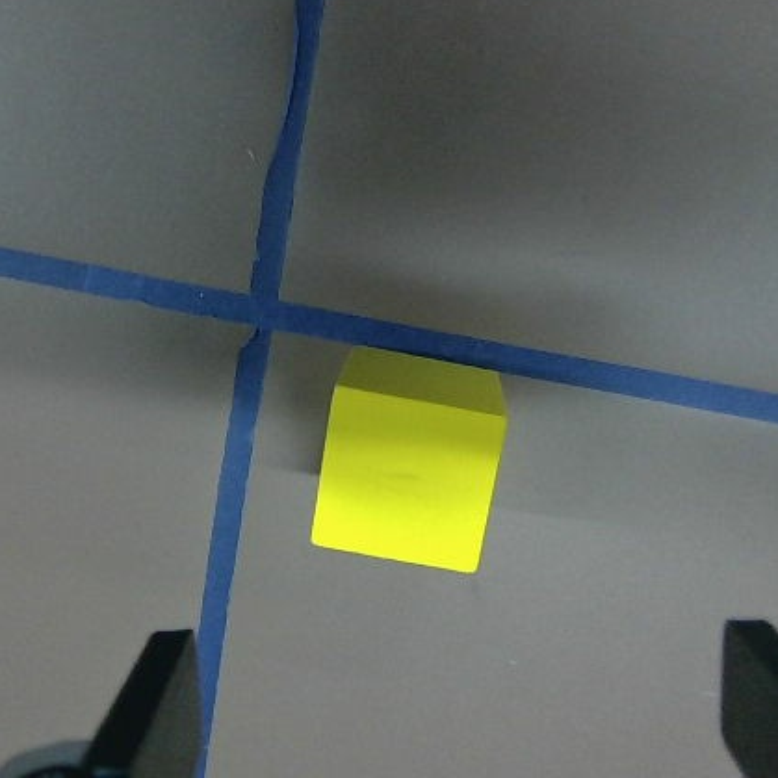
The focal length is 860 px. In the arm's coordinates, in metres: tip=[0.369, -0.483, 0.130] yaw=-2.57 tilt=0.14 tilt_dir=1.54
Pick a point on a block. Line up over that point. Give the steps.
Block: pixel (409, 468)
Spot straight below the gripper: (454, 480)
Gap right in the image ~ -0.012 m
Gap up in the image ~ 0.003 m
Image right, in the arm's axes = (cos(yaw), sin(yaw)) = (cos(-2.57), sin(-2.57)) = (-0.841, -0.541)
Image up, in the arm's axes = (-sin(yaw), cos(yaw)) = (0.541, -0.841)
Move = gap right * image right + gap up * image up = -0.012 * (-0.841, -0.541) + 0.003 * (0.541, -0.841) = (0.012, 0.004) m
Target = tip + move = (0.369, -0.483) + (0.012, 0.004) = (0.381, -0.479) m
Distance to move = sqrt(0.012**2 + 0.004**2) = 0.013 m
Lined up to begin with (within 0.02 m)? 0.013 < 0.02, so yes
